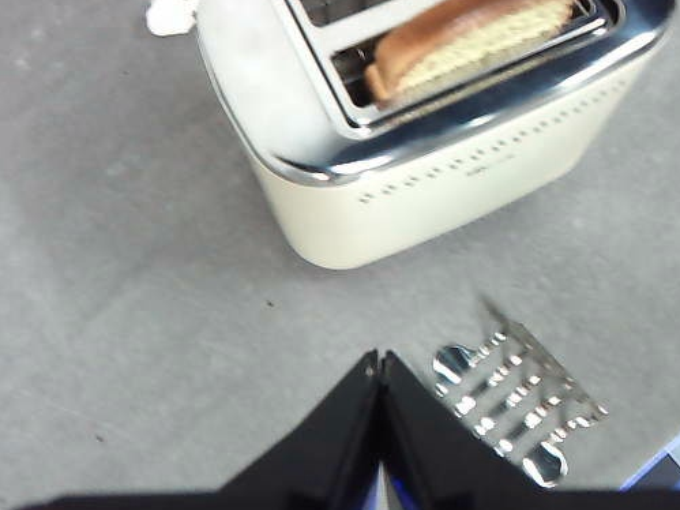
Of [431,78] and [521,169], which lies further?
[521,169]

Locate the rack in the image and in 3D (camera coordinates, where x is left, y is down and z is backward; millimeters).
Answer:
[519,389], at (-130, 97, -443)

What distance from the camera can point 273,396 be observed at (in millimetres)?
452

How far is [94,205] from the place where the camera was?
0.51 metres

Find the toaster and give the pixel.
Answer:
(383, 210)

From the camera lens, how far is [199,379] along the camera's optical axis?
0.46 metres

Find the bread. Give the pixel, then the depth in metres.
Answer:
(477, 30), 0.276 metres

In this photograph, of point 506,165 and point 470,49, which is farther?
point 506,165

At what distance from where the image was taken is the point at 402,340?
1.503 feet

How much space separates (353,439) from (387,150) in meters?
0.23

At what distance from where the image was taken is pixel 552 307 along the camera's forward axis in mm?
459

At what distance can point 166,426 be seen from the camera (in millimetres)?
450

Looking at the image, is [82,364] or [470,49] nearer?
[470,49]

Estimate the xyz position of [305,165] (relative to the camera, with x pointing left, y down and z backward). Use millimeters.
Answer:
(17, -44, -304)

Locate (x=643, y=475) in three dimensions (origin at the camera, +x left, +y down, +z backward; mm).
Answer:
(-212, 154, -424)

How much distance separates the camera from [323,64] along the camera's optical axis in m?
0.32

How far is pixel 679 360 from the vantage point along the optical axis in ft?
1.45

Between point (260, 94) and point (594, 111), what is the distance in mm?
202

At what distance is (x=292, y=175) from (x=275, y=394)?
203 mm

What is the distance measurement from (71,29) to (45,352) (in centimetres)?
28.4

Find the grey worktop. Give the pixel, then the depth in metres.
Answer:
(98, 261), 0.491 metres
